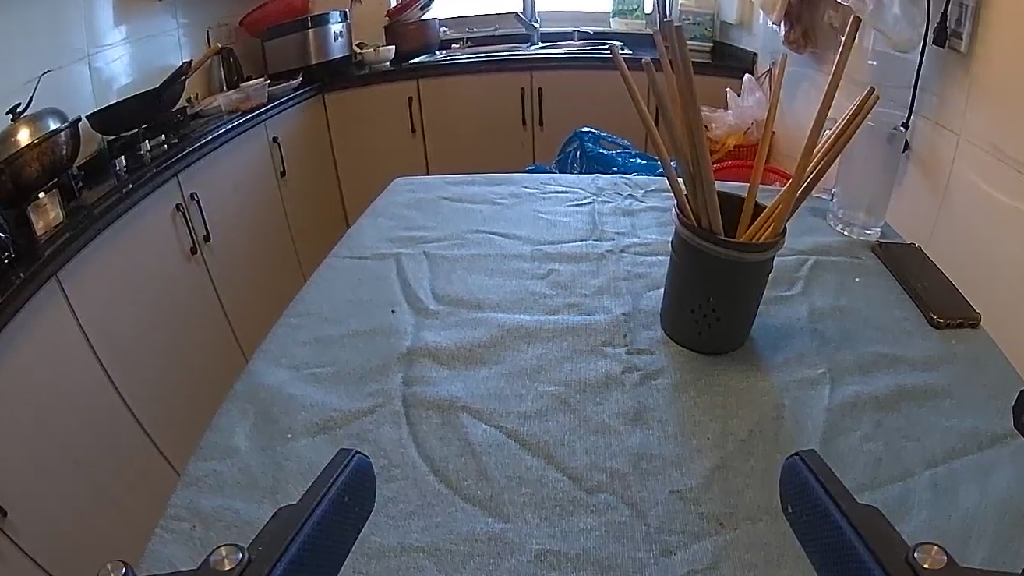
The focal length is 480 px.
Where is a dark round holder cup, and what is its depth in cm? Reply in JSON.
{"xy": [715, 278], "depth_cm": 31.0}
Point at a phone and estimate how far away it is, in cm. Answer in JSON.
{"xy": [909, 264], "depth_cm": 46.0}
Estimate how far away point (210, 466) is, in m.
0.236
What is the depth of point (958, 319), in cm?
37.9
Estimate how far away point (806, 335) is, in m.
0.369
